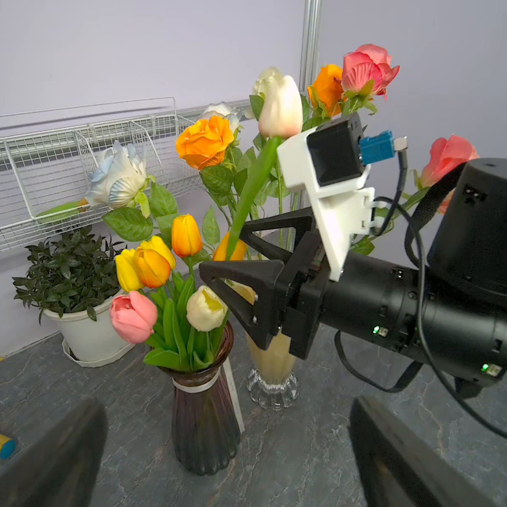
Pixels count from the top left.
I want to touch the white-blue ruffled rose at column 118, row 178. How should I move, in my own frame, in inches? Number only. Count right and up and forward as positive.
-4.5, 0.5, 9.9
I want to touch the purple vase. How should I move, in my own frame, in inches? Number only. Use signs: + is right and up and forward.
-0.8, -11.0, 6.5
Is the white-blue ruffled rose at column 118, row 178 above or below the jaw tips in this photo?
above
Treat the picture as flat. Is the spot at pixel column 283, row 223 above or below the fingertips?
above
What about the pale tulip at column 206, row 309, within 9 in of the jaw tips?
yes
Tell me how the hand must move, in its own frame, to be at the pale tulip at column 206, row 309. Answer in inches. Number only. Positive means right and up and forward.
-0.6, -2.9, 5.7
